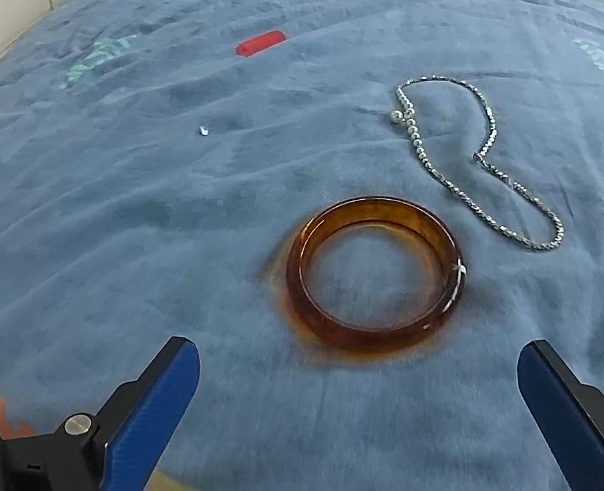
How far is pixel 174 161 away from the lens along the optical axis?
0.221 m

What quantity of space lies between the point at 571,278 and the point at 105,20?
22.55 inches

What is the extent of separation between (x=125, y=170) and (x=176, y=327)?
4.45 inches

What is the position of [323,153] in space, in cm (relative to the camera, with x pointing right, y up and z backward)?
(1.1, 5.1, -21.6)

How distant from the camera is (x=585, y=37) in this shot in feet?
1.091

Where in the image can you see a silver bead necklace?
(478, 160)

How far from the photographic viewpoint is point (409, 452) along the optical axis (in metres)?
0.126

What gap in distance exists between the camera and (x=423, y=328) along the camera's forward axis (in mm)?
149

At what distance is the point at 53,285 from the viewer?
17.8cm

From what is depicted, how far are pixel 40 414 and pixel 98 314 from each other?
0.057m

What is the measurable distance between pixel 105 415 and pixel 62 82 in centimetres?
37.6

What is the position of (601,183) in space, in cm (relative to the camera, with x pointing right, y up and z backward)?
(17.9, 3.6, -18.8)

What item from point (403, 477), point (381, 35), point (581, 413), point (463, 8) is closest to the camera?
point (581, 413)

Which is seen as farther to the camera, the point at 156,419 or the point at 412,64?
the point at 412,64

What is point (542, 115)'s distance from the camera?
22.9 cm

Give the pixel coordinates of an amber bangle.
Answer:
(373, 279)

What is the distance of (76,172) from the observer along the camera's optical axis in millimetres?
227

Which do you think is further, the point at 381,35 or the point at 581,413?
the point at 381,35

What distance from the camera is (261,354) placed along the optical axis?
0.153 meters
